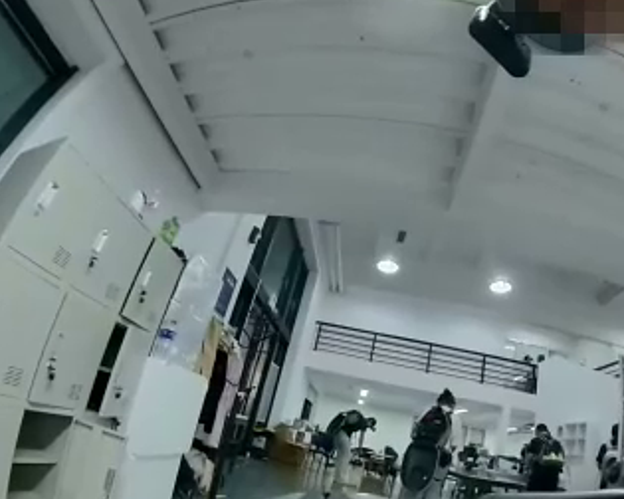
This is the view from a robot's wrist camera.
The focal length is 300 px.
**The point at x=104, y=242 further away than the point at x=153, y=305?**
no

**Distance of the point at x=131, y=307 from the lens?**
around 1.26 meters

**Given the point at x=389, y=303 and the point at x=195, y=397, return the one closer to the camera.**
the point at x=195, y=397

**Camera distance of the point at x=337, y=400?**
around 5.52 meters

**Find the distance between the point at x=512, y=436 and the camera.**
around 4.58 meters

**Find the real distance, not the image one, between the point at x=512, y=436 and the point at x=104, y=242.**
around 7.07 meters

